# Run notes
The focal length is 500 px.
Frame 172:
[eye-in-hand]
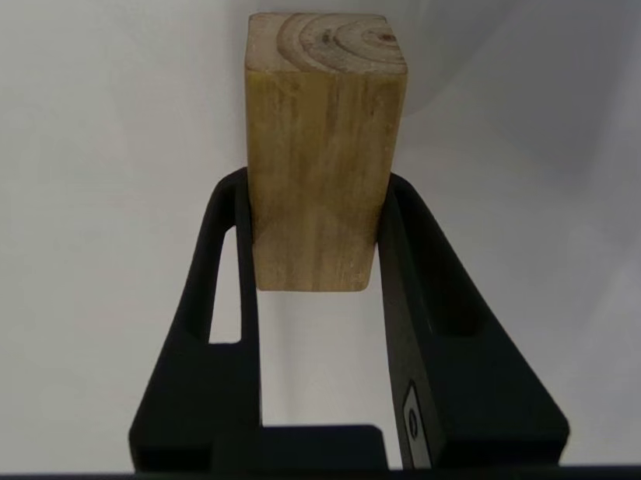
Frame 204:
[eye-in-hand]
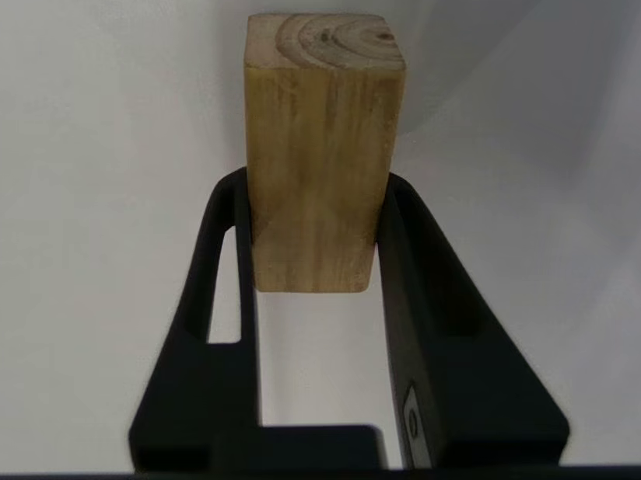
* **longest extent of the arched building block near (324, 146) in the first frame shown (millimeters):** 63
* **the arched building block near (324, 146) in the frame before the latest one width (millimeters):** 28
